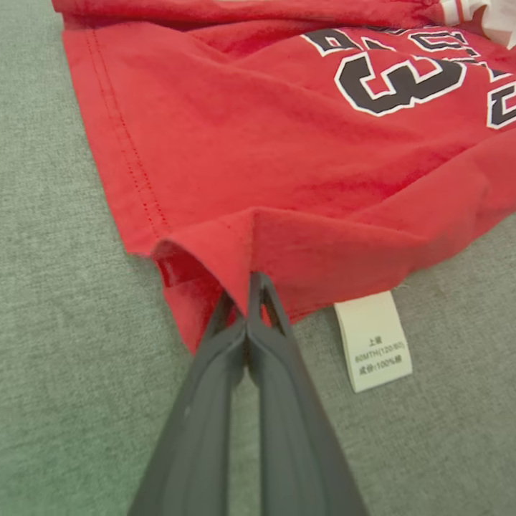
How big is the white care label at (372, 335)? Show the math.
True span ≈ 3.1 cm
Opposite edges: (363, 297), (384, 384)
Apparent span = sqrt((384 - 363)^2 + (384 - 297)^2) = 89 px
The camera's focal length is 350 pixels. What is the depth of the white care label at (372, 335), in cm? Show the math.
Depth = focal length * true span / apparent span = 350 * 3.1 / 89 = 12.2 cm
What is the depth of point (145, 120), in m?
0.16
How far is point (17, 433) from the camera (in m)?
0.10
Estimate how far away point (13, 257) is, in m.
0.12
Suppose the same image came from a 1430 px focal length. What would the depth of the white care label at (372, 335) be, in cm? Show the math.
Depth = focal length * true span / apparent span = 1430 * 3.1 / 89 = 49.8 cm
